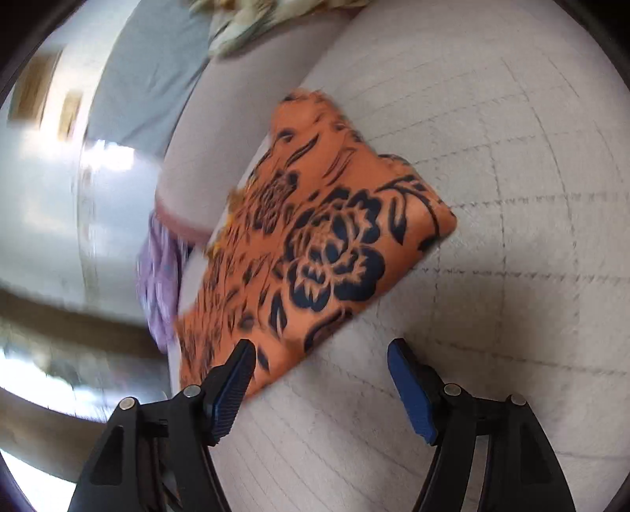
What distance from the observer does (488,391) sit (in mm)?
76

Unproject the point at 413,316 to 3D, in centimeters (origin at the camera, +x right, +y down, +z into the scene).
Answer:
(4.9, 2.0, 11.8)

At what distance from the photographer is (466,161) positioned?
0.357 feet

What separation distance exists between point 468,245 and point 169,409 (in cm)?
14.4

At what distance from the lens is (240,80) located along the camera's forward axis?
1.149 ft

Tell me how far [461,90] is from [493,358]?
0.168 metres

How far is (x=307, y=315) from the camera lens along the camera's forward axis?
5.52 inches

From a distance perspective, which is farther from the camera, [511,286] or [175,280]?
[175,280]

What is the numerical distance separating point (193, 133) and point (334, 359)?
0.546 meters

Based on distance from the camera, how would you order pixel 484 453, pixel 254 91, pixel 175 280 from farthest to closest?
pixel 175 280 → pixel 254 91 → pixel 484 453

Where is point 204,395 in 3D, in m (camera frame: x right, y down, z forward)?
(-0.041, 0.042, 0.072)

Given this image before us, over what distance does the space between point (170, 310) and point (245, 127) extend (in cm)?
56.7

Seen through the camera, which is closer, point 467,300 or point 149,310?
point 467,300

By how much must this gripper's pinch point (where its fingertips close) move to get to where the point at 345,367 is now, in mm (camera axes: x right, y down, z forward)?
(15, 20, 14)

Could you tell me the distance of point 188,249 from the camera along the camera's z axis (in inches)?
25.13

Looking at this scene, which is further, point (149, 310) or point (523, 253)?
point (149, 310)

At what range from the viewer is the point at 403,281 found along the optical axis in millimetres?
126

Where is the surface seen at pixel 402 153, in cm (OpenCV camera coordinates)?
(5.8, -8.7, 14.8)

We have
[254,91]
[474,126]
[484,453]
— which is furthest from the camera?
[254,91]

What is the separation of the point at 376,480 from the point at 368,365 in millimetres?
73

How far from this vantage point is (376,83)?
0.592 feet

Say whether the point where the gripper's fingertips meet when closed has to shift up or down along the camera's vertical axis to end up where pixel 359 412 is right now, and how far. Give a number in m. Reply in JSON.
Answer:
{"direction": "down", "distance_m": 0.042}

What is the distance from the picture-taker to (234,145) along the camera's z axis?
0.449 metres

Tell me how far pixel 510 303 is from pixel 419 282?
5.0 cm

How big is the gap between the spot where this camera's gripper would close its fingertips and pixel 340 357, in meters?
0.027

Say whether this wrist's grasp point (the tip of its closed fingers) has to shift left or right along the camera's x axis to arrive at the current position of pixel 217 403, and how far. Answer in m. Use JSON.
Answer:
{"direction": "left", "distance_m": 0.036}

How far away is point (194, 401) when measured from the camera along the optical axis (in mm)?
67
